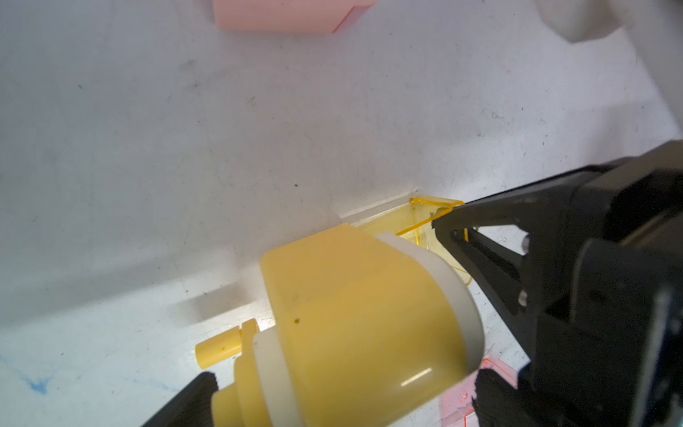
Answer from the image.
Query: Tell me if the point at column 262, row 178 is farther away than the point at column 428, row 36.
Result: no
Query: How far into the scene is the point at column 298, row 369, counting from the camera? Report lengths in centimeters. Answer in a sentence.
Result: The range from the camera to the point at column 298, row 369 is 6.8 cm.
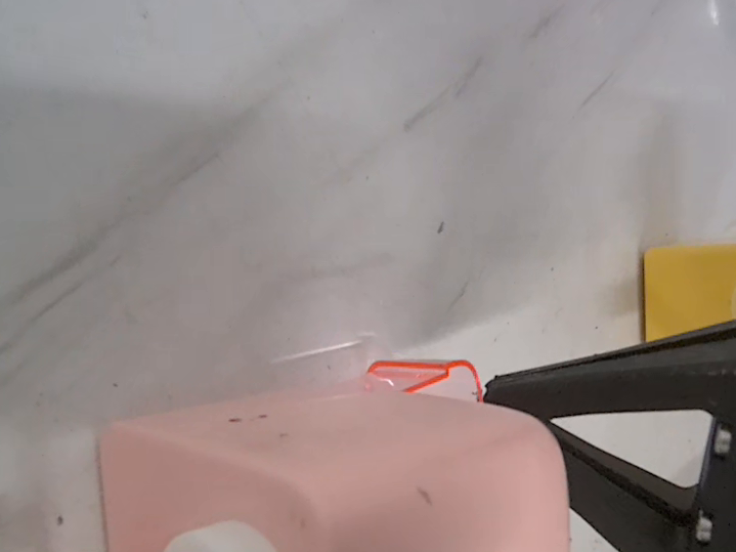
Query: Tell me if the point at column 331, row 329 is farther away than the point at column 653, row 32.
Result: no
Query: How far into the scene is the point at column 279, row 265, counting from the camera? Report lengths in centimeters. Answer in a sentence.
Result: The range from the camera to the point at column 279, row 265 is 17.6 cm.
